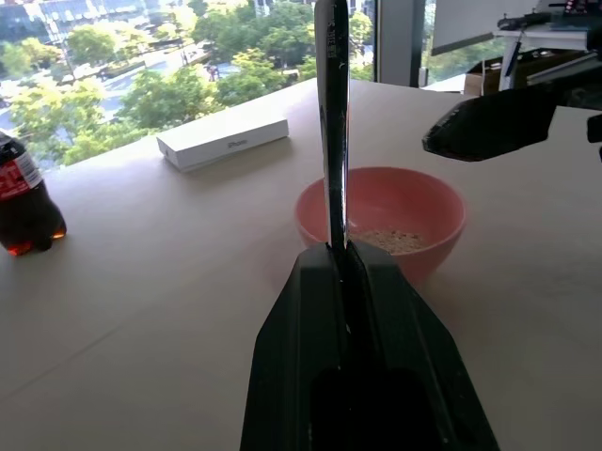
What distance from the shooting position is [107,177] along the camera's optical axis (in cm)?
48.0

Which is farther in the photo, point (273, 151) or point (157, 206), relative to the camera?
point (273, 151)

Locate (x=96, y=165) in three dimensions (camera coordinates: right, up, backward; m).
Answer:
(-0.288, 0.084, -0.511)

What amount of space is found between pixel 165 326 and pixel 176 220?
5.46 inches

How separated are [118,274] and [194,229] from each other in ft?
0.257

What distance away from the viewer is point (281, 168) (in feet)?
1.491

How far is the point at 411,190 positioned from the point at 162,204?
264mm

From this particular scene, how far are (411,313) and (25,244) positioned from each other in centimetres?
41.5

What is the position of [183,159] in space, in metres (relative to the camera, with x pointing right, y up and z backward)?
(-0.155, 0.087, -0.480)

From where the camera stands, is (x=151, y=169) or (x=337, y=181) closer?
(x=337, y=181)

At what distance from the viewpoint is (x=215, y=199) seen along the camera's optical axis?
0.406 m

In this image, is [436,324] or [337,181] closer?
[436,324]

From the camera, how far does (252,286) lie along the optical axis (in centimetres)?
28.8

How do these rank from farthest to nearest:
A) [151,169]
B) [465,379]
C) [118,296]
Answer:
1. [151,169]
2. [118,296]
3. [465,379]

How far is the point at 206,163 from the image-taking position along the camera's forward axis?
1.595ft

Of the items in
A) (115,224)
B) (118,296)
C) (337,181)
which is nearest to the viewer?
(337,181)

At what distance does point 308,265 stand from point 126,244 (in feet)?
1.043

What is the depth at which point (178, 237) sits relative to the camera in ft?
1.147

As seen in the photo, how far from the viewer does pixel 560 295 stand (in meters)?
0.250

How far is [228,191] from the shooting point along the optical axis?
1.372ft

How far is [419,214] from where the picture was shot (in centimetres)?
30.5

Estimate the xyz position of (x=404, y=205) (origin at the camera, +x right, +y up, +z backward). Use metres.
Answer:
(0.087, 0.017, -0.316)

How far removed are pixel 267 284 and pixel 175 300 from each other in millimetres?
72
